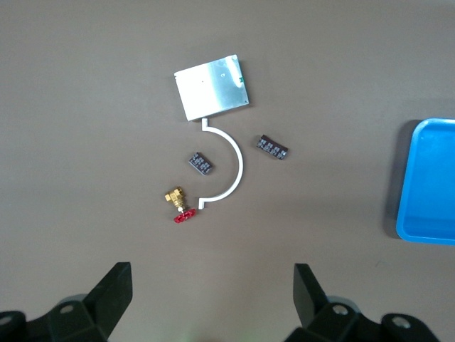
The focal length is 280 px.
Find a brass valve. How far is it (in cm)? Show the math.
Position in the image: (179, 205)
Endpoints: (170, 191), (186, 206)
Size in pixels = sqrt((186 - 170)^2 + (206 - 191)^2) = 22 px
Actual size ≈ 5.2 cm
Depth = focal length * actual size / size in pixels = 280 * 5.2 / 22 = 66.2 cm
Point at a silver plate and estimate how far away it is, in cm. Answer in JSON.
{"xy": [212, 85], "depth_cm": 55.2}
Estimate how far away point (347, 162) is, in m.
0.602
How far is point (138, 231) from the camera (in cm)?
65.4
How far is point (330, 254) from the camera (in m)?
0.639
